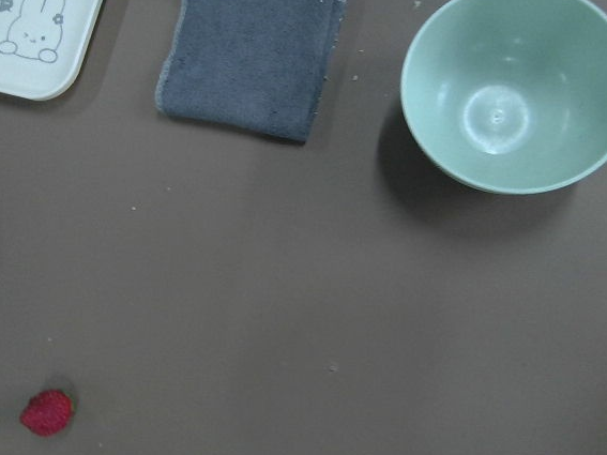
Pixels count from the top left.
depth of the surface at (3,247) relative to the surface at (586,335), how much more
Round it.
Depth difference is 8 centimetres.
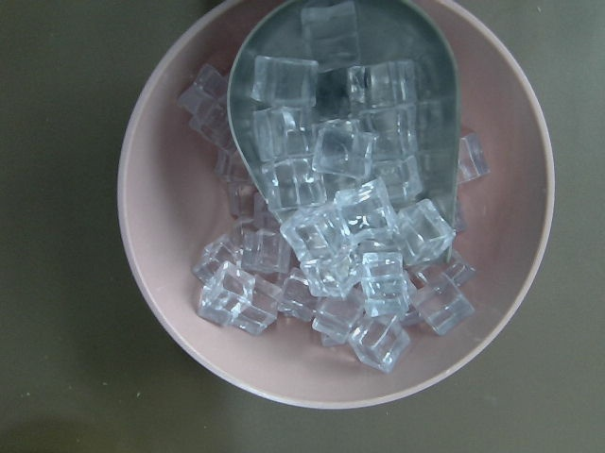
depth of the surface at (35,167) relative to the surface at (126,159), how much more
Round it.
Depth difference is 9 centimetres.
